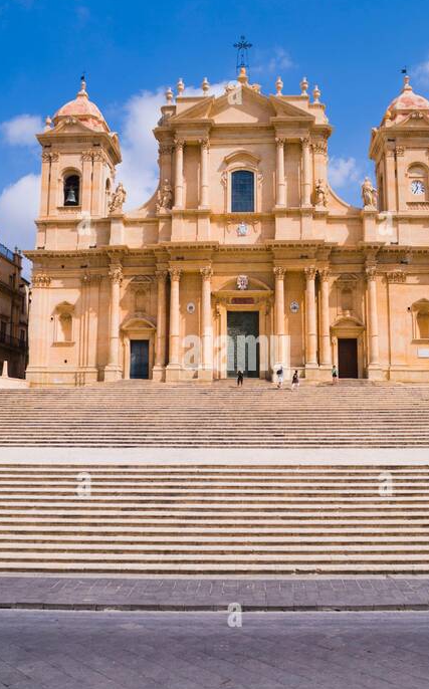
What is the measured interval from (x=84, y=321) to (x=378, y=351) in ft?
48.7

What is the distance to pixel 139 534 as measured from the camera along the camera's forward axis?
12.1m

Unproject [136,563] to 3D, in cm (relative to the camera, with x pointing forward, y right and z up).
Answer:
(1112, -139, -391)

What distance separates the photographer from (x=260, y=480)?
556 inches

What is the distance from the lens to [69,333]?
1308 inches

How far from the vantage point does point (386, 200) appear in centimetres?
3441

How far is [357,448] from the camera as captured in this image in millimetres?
17493

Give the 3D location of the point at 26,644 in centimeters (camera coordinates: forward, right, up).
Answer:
(718, -216, -346)

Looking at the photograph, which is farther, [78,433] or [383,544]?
[78,433]

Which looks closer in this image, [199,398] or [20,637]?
[20,637]

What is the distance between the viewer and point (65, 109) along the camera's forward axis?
36806 mm

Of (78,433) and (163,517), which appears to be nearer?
(163,517)

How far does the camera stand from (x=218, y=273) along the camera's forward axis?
108 feet

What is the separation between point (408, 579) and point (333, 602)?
208 centimetres

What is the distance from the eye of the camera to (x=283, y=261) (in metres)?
32.2

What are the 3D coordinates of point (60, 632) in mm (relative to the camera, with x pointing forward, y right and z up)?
(7698, -1899, -3567)

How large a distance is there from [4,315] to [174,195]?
14.7 m

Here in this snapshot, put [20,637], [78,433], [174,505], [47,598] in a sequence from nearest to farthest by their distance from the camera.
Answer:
1. [20,637]
2. [47,598]
3. [174,505]
4. [78,433]

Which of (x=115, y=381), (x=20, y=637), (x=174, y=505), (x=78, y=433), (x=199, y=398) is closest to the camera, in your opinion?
(x=20, y=637)

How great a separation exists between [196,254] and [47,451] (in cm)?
1699

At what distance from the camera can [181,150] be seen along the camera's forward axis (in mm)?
33801

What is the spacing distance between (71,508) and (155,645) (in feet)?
21.4

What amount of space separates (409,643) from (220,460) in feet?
29.7
